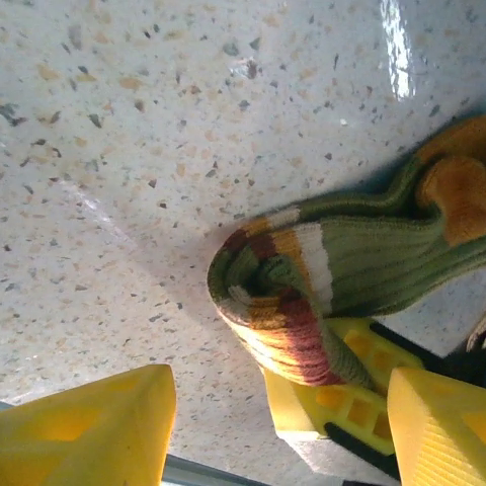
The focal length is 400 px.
Operator: Determine the axial distance between the fingertips and the sock located at x=346, y=255. Reply in plain English.
Robot: Close to 6.5 cm.
Operator: Sideways distance, fingertips to the sock located at x=346, y=255? Reply in plain English.
Robot: 2.5 cm right or so.
